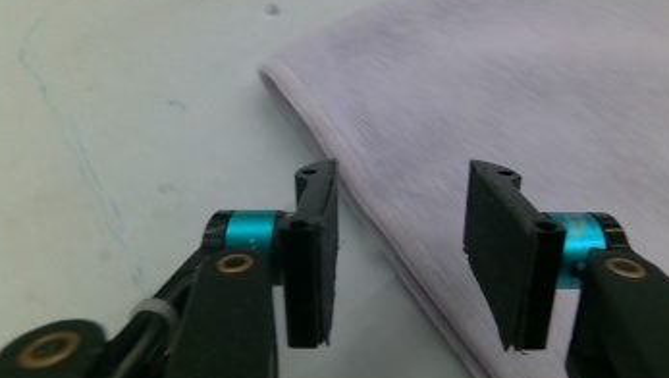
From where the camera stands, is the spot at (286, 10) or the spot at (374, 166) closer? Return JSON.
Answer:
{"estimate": "spot at (374, 166)"}
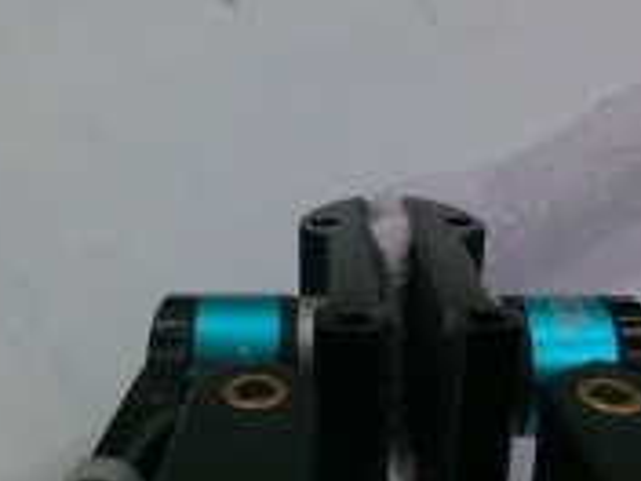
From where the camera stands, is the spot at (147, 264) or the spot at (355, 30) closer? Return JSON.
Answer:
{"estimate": "spot at (147, 264)"}
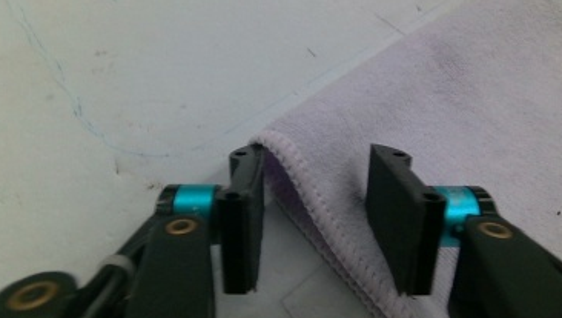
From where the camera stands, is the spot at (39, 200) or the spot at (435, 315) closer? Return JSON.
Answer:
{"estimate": "spot at (435, 315)"}
